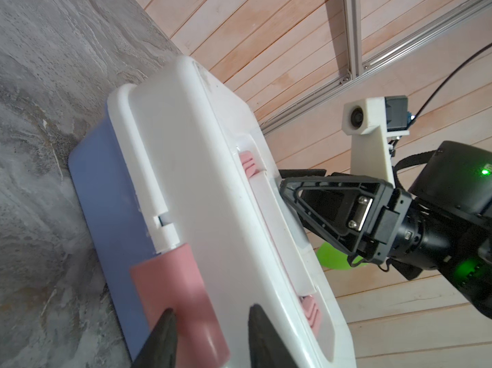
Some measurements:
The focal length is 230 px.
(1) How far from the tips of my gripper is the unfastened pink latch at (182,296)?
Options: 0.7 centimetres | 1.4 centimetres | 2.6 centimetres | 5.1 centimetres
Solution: 2.6 centimetres
